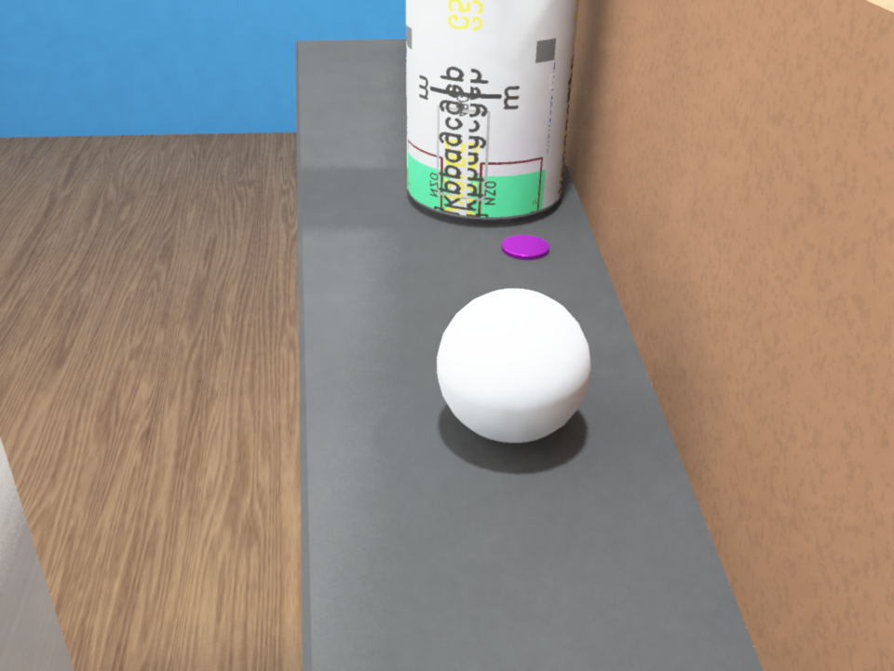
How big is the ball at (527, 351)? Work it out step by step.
Physical size ≈ 3.8 cm
Edges: (459, 420), (567, 312)
Size in the image = sqrt((567 - 459)^2 + (420 - 312)^2) = 153 px
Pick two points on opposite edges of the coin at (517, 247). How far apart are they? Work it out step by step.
Physical size ≈ 1.8 cm
Edges: (501, 247), (548, 247)
Size in the image = 548 - 501 = 47 px
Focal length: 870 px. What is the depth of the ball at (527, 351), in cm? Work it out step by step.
Depth = focal length * physical size / size in the image = 870 * 3.8 / 153 = 21.6 cm
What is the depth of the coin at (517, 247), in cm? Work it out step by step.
Depth = focal length * physical size / size in the image = 870 * 1.8 / 47 = 33.3 cm
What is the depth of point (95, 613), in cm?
131.8
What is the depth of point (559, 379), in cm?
20.9
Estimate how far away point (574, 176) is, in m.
0.390
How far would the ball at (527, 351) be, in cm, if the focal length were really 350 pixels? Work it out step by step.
Depth = focal length * physical size / size in the image = 350 * 3.8 / 153 = 8.7 cm
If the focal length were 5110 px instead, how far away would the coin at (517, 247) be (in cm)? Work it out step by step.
Depth = focal length * physical size / size in the image = 5110 * 1.8 / 47 = 195.7 cm
